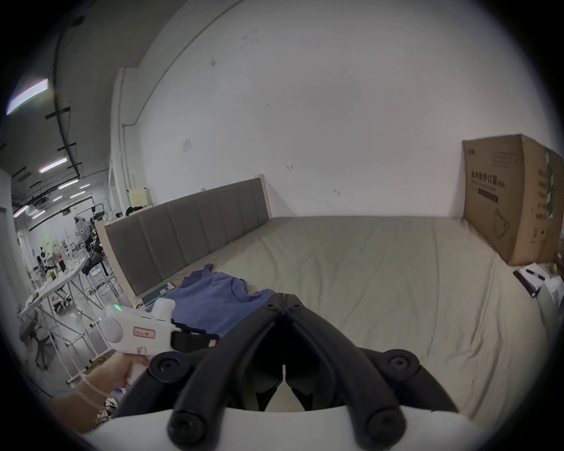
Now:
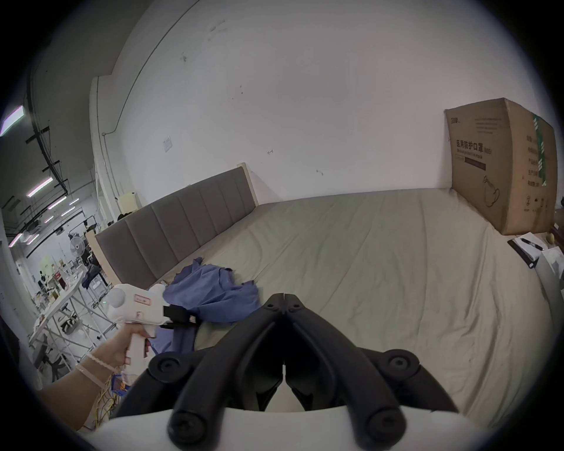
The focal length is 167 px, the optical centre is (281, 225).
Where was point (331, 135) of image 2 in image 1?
[352, 156]
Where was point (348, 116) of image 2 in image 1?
[370, 139]
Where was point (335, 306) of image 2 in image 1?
[351, 328]
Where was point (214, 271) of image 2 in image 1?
[226, 280]
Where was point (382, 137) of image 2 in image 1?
[401, 163]
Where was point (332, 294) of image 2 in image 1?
[348, 315]
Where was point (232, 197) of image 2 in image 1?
[248, 207]
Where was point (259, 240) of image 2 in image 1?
[273, 254]
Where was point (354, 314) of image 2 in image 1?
[370, 336]
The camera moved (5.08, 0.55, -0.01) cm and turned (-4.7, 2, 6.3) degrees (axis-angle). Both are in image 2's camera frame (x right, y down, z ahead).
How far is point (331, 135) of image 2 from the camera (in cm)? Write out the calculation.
Same point in image 1: (352, 156)
Lens distortion: too large to triangulate
Estimated depth ~ 93.8 cm
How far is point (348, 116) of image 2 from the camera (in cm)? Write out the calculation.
Same point in image 1: (370, 139)
Lens distortion: too large to triangulate
Estimated depth ~ 83.2 cm
